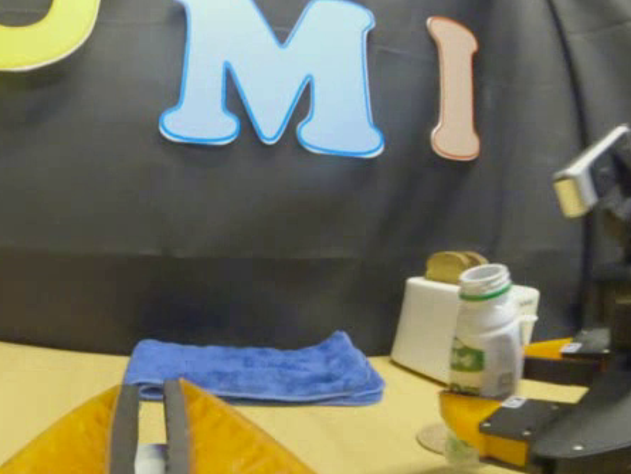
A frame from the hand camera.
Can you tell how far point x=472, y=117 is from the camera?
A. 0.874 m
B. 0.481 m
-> A
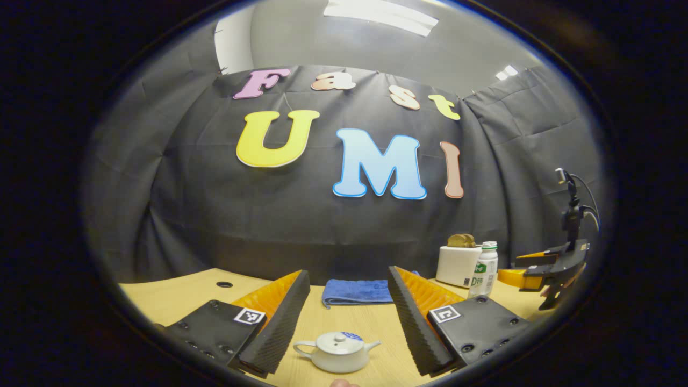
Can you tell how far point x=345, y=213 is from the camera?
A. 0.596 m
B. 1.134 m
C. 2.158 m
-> A
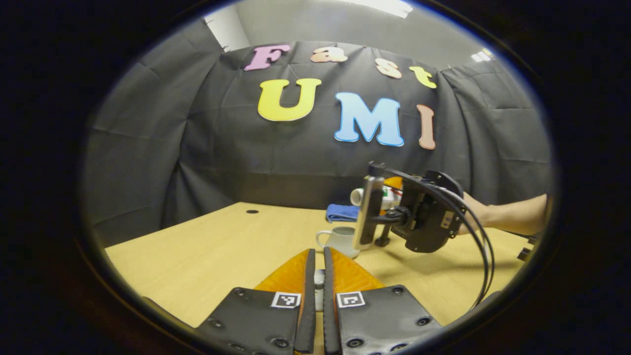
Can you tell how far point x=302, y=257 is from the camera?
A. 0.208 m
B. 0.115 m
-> B
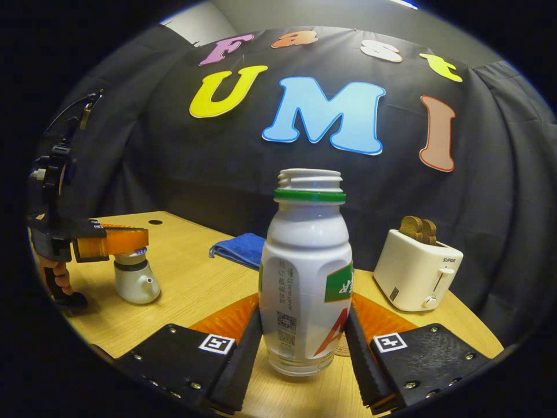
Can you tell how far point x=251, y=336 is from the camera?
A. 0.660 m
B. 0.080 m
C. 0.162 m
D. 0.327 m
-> B
